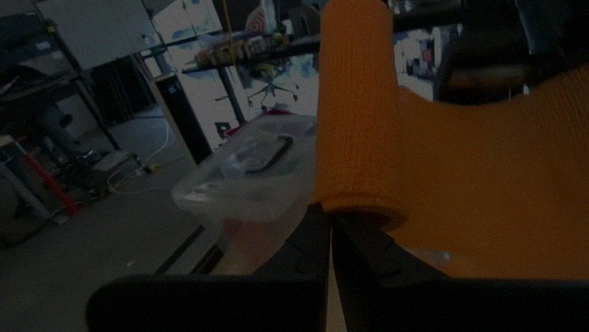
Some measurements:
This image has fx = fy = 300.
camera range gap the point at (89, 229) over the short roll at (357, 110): 2.41 m
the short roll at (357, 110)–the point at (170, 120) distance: 1.80 m
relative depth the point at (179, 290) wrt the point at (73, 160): -3.24 m
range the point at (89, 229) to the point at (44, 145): 1.26 m
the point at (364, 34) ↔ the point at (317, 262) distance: 0.10 m
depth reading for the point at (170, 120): 1.73 m
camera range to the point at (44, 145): 3.06 m
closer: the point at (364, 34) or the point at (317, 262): the point at (317, 262)
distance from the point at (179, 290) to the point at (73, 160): 4.08 m
